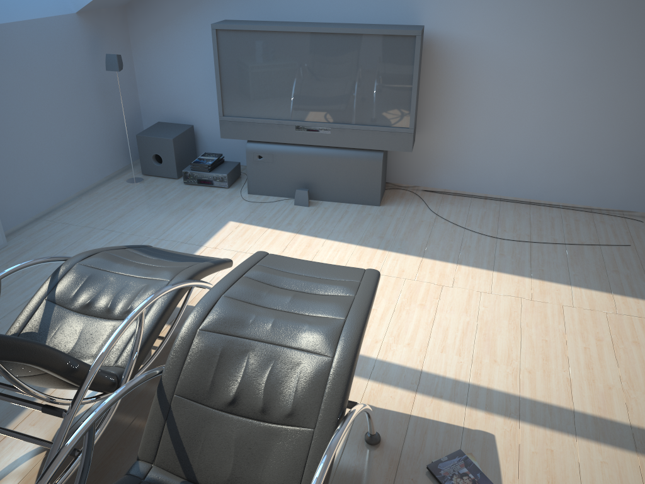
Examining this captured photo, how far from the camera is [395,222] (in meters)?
4.57

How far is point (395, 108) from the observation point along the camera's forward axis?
450cm

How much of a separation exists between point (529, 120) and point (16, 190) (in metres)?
4.16

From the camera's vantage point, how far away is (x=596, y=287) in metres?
3.71

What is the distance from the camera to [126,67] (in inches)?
213

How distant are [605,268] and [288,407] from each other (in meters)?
2.91

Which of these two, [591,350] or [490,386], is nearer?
[490,386]

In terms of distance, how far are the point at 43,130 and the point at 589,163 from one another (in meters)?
4.49

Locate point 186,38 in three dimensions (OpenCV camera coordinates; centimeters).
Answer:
(-127, -191, 523)

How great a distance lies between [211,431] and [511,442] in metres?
1.39

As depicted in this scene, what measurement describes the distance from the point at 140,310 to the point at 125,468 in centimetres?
71

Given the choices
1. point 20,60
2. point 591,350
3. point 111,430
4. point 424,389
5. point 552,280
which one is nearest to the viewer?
point 111,430

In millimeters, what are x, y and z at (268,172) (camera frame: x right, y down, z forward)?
(-484, -613, 4962)

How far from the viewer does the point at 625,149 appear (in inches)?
177

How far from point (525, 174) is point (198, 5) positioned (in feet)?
10.7

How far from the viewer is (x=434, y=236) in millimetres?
4365

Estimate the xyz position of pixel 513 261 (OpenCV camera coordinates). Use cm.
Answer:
(137, 14, 402)

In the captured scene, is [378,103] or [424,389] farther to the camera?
[378,103]

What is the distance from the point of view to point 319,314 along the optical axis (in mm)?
2241

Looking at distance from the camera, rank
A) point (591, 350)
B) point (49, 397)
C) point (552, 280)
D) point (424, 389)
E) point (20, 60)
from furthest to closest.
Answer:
point (20, 60) → point (552, 280) → point (591, 350) → point (424, 389) → point (49, 397)

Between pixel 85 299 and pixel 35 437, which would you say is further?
pixel 85 299

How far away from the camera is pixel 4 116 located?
417 cm

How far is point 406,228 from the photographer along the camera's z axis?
14.7 ft
